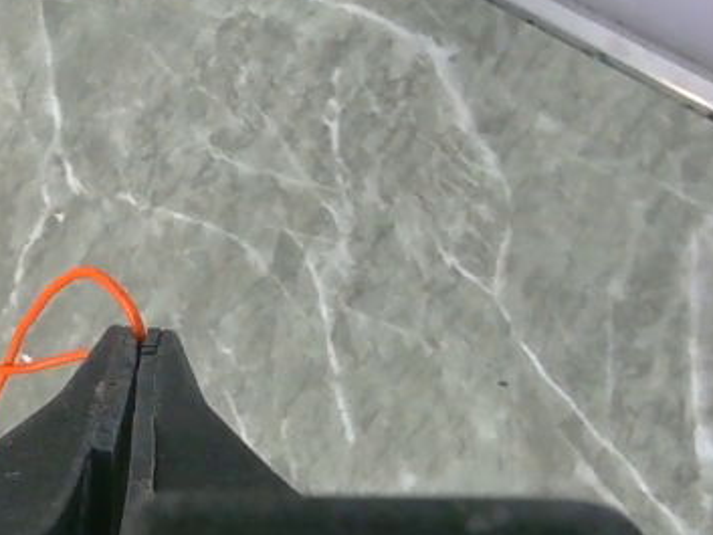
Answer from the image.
Please report the distance between the lens and pixel [421, 447]. In centimeters, please. Leave out the unit.
36.7
distance from camera to pixel [25, 134], in centimeters? Leave out the unit.
42.7
Could you estimate how far pixel [693, 215] is from the camera, in centimeters? Leave out the unit.
37.6
Can you tell how far pixel [289, 19] is from the camera, in centimeters? Leave out the unit.
42.2
